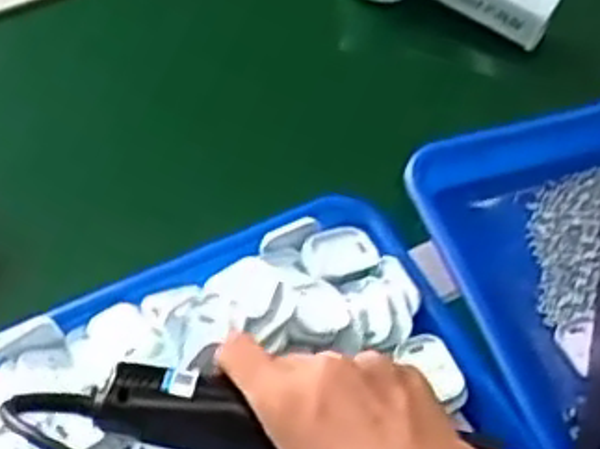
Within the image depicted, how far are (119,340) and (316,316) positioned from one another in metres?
0.111

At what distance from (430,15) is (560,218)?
0.192 meters

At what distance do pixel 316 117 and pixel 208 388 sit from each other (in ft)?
1.482

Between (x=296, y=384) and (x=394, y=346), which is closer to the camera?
(x=296, y=384)

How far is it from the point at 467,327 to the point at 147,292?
0.184m

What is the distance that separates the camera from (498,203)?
0.689 m

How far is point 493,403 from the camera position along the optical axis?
0.585 metres

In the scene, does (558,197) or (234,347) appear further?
(558,197)

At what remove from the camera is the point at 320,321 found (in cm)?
58.3

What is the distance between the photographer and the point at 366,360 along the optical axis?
19.35 inches

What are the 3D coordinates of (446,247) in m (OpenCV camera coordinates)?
(0.087, 0.014, 0.634)

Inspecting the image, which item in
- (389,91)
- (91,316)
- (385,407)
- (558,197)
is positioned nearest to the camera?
(385,407)

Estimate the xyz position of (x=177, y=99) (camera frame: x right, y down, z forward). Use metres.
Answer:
(-0.107, -0.109, 0.927)

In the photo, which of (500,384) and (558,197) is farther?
(558,197)

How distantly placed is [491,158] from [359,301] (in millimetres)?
147

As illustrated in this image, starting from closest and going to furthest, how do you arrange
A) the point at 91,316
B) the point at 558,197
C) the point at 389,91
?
the point at 91,316 → the point at 558,197 → the point at 389,91

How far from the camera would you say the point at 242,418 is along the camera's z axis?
0.512 m

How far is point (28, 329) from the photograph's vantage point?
569 mm

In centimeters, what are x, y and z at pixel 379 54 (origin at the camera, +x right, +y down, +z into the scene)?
(6.1, -13.1, 83.2)

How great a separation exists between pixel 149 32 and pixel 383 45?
19.2cm

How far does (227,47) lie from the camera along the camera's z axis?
34.34 inches

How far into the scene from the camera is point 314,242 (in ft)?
2.087

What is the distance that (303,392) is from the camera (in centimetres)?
47.9
